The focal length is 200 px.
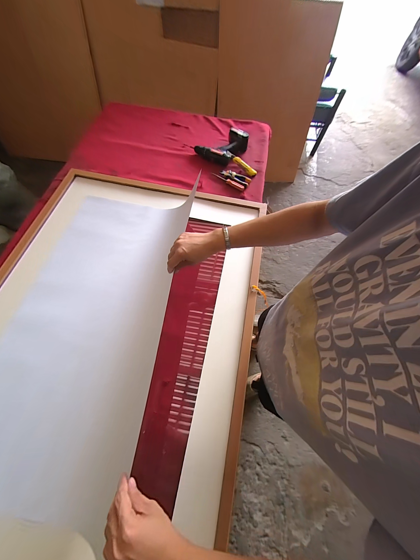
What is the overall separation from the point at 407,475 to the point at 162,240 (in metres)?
0.759

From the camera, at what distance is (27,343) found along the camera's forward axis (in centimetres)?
60.4

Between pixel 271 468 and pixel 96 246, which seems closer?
pixel 96 246

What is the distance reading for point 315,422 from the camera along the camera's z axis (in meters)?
0.305

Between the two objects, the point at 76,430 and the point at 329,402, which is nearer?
the point at 329,402

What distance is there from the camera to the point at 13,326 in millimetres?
617

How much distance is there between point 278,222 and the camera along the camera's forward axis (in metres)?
0.414

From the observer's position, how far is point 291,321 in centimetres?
41.3

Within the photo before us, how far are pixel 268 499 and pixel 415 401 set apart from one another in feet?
4.385

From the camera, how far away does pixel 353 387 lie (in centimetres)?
24.5

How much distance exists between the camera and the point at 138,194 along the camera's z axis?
2.727 feet

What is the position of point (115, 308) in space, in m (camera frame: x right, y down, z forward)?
(-0.316, 0.092, 0.681)

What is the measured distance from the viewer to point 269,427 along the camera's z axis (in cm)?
116.8

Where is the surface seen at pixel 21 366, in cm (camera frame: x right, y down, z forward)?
(-52.8, 24.0, 58.5)

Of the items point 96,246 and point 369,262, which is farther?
point 96,246

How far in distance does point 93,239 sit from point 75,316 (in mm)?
272

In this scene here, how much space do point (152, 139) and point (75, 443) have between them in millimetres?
1245

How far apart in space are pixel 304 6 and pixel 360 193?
8.078 ft

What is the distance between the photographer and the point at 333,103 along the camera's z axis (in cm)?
171.1

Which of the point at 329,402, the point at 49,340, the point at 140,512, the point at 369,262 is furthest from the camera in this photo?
the point at 49,340

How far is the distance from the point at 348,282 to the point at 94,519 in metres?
0.710

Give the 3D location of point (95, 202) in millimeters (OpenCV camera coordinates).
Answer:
(-448, -312, 795)

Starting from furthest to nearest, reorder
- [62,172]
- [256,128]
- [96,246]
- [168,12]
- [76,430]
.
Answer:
[168,12] > [256,128] > [62,172] > [96,246] > [76,430]
